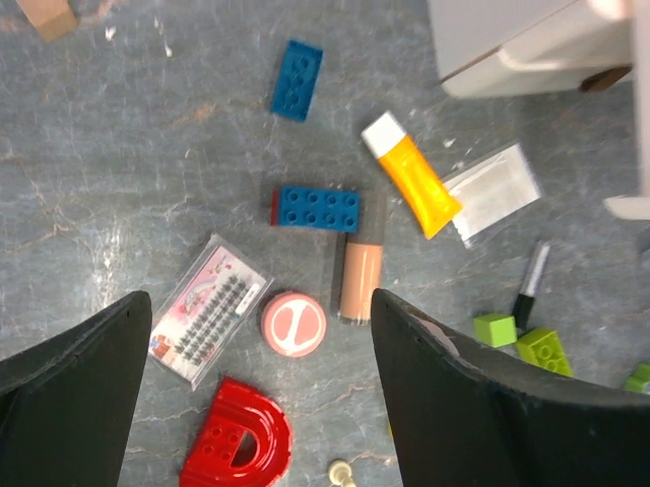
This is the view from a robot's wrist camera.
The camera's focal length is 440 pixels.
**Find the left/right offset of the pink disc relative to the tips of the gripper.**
0.029 metres right, approximately.

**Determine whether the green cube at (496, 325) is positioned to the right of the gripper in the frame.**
yes

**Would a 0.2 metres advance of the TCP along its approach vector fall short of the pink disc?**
no

